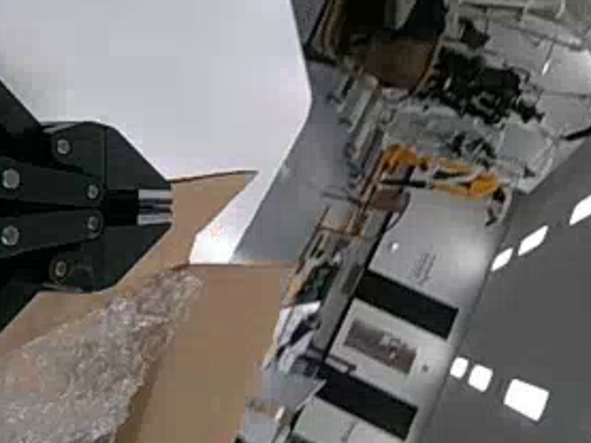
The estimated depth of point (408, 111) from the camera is 491.6 cm.
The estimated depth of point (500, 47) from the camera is 528.8 cm.
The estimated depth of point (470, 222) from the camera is 941.7 cm.
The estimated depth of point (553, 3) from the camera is 270.4 cm.
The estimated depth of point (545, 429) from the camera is 398.4 cm.
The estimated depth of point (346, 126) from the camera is 386.4 cm.
